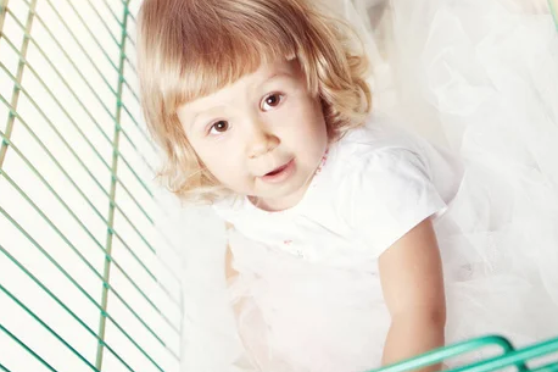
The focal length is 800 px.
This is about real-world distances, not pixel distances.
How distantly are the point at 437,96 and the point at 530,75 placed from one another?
0.14 meters

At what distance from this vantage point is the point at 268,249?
119cm

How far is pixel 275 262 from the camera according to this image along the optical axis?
118 centimetres

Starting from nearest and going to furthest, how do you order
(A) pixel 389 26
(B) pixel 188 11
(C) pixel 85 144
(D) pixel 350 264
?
(B) pixel 188 11 < (D) pixel 350 264 < (A) pixel 389 26 < (C) pixel 85 144

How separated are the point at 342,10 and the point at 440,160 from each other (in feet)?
1.30

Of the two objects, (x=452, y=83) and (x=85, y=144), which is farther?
(x=85, y=144)

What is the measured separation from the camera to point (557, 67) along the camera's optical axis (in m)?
1.07

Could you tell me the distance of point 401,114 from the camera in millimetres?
1270

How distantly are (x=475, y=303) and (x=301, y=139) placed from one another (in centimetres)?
31

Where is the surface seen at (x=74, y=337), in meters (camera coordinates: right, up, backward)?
(-0.37, -0.27, -1.46)

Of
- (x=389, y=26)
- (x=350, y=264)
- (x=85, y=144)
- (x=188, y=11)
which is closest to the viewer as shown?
(x=188, y=11)

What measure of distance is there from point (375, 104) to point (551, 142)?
341mm

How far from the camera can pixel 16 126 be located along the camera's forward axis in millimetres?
1640

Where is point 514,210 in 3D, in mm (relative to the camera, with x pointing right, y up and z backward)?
(306, -32, -1034)

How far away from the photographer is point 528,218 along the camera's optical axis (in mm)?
1010

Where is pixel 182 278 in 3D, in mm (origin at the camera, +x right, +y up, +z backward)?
(-159, -152, -1316)

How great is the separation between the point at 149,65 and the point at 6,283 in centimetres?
70

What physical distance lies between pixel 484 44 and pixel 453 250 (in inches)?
12.0

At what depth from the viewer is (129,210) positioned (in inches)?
61.3

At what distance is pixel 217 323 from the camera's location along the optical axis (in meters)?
1.25

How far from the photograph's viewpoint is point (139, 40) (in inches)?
38.1

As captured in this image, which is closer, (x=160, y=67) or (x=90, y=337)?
(x=160, y=67)

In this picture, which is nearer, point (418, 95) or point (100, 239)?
point (418, 95)
